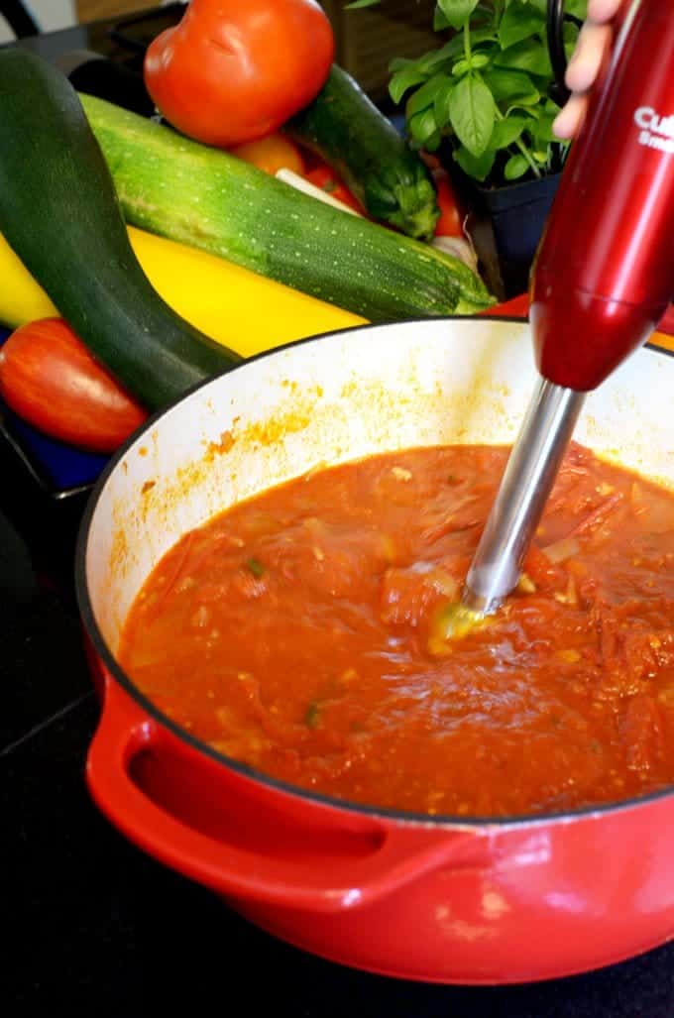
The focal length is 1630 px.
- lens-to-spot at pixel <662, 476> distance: 855 millimetres.
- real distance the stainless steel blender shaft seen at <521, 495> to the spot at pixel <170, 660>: 177 millimetres.
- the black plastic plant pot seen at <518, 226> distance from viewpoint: 964 millimetres.
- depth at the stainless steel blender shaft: 703 millimetres.
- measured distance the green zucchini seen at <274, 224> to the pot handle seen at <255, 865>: 511 millimetres.
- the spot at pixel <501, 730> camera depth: 698 millimetres.
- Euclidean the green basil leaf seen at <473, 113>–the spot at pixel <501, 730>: 386 millimetres.
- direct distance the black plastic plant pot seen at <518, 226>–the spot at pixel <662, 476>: 196 millimetres.
